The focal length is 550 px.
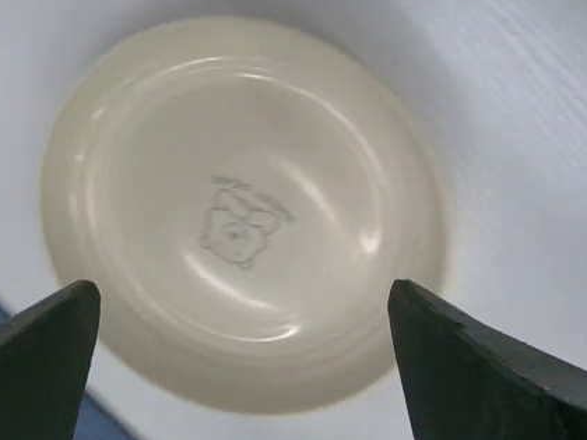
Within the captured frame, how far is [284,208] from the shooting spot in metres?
0.27

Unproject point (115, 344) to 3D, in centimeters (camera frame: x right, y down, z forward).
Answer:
(-10.6, 7.4, 31.9)

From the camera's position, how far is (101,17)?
24.9 centimetres

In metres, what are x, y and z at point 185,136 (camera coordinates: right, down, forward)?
(-0.053, -0.041, 0.263)

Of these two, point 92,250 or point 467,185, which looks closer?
point 467,185

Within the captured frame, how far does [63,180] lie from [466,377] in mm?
245

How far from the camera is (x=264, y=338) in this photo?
0.30m

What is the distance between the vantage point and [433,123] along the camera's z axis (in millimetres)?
242

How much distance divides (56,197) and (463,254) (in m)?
0.21

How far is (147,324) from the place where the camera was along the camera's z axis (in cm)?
30.9

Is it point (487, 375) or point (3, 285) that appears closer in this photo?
point (487, 375)

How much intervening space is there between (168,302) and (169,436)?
0.10 metres

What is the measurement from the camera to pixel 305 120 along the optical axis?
0.25 metres

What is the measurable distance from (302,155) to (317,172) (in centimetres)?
1.1

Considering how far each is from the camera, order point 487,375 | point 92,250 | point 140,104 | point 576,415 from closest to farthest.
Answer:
point 576,415 → point 487,375 → point 140,104 → point 92,250

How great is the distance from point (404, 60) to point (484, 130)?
45 mm

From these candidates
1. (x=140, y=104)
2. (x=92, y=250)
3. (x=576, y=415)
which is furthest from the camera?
(x=92, y=250)

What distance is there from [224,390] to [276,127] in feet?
0.52

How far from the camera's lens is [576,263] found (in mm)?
253

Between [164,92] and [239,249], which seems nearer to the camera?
[164,92]

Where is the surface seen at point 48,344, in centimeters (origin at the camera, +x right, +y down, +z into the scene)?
(-5.0, 2.5, 10.9)

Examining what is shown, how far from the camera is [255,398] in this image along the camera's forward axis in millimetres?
315

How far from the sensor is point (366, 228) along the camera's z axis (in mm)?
264
